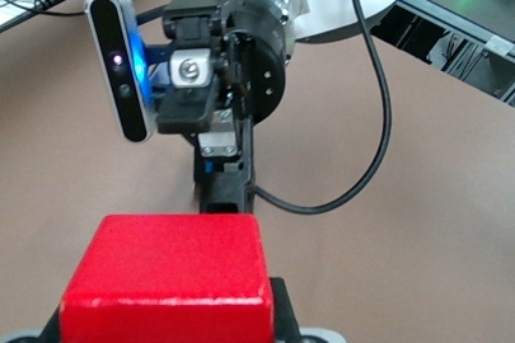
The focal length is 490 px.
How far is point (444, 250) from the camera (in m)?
0.73
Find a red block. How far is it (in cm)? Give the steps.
Location: (167, 305)
Endpoints: (60, 315), (272, 315)
Size in pixels = 272 - 60 = 212 px
Real size ~ 4.7 cm
Depth = focal length * real size / size in pixels = 490 * 4.7 / 212 = 10.9 cm
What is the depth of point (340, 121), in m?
0.92
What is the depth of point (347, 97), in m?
1.01
